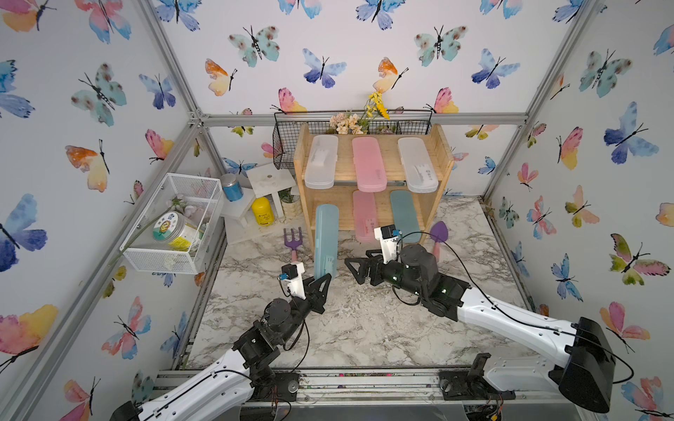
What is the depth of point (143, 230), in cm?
64.3
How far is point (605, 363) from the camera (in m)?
0.435
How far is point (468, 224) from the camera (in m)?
1.143
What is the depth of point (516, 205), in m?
1.082
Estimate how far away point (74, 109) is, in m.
0.578
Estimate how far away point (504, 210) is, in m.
1.151
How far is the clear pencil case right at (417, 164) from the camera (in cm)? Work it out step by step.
Physical span ≈ 7.8 cm
Edges: (403, 168), (431, 161)
Apparent span = √((431 - 403)² + (168 - 161)²) = 29 px
Focal length ≈ 260 px
Distance from the camera = focal length × physical span / apparent span = 260 × 7.8 / 29 = 69.9 cm
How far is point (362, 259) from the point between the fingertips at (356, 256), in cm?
9.7
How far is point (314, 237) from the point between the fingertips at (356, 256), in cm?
12.6
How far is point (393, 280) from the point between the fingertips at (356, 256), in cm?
13.7
